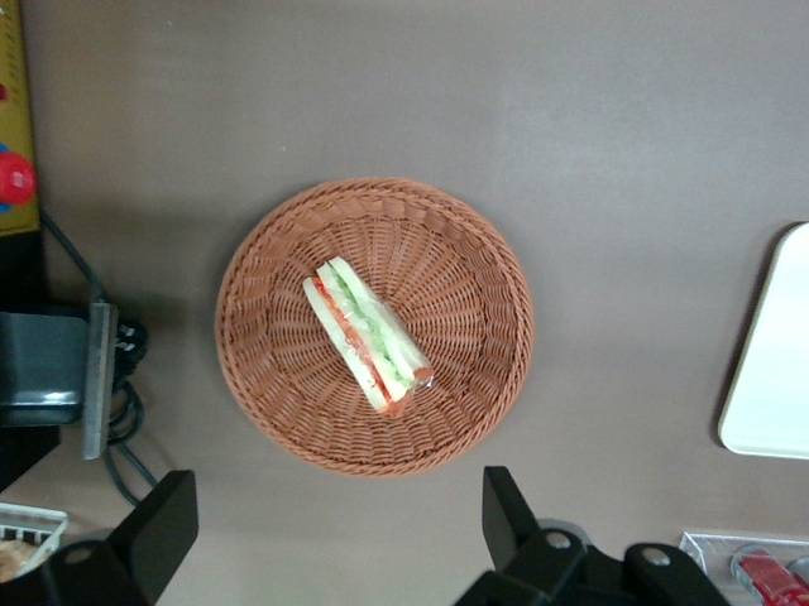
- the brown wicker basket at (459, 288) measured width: 0.291 m
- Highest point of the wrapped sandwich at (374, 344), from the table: 0.132 m
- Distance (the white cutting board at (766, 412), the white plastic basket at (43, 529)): 0.819 m
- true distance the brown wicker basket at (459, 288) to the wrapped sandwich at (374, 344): 0.122 m
